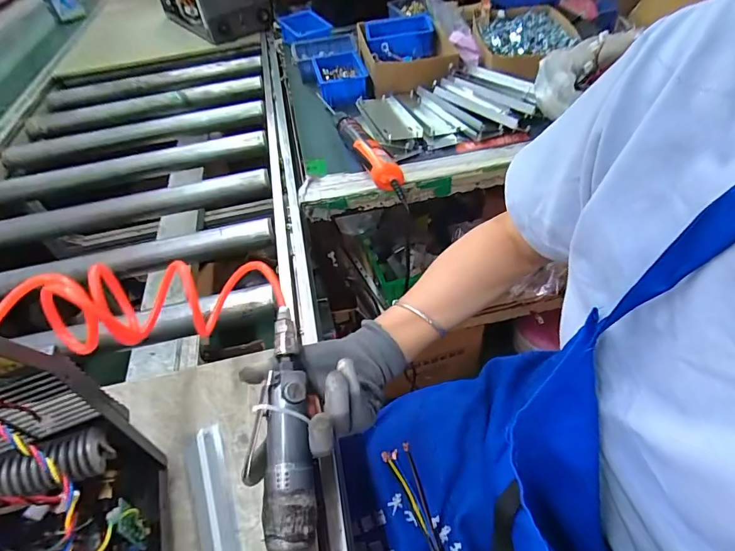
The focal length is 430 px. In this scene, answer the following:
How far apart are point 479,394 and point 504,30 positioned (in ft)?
2.568

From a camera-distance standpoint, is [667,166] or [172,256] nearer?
[667,166]

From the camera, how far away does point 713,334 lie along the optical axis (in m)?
0.183

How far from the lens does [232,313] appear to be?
58.5 centimetres

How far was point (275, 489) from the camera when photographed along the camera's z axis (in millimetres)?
338

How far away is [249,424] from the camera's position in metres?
0.442

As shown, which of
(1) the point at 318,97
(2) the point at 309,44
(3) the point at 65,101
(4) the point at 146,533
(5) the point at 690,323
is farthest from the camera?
(3) the point at 65,101

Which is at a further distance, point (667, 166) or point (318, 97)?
point (318, 97)

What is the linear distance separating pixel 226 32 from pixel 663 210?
1.394 m

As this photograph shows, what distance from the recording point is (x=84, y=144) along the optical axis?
0.991m

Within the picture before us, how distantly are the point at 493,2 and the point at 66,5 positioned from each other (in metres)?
1.636

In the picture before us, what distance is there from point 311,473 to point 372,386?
0.097 m

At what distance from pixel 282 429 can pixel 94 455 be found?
5.70 inches

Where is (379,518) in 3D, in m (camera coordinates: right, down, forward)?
(0.013, 0.270, 0.474)

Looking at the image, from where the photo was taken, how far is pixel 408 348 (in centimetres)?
43.4

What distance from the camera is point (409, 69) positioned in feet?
2.827

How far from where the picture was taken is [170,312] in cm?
58.7

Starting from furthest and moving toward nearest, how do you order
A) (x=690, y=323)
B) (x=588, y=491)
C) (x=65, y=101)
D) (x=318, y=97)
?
(x=65, y=101), (x=318, y=97), (x=588, y=491), (x=690, y=323)

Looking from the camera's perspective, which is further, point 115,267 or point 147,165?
point 147,165

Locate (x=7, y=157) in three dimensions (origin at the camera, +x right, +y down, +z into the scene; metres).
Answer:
(-0.820, -0.269, 0.972)

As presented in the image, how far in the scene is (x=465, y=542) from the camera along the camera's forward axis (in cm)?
44.2

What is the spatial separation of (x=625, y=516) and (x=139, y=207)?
841 millimetres

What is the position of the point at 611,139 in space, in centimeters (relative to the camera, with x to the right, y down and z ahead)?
(13.4, -7.5, 23.4)
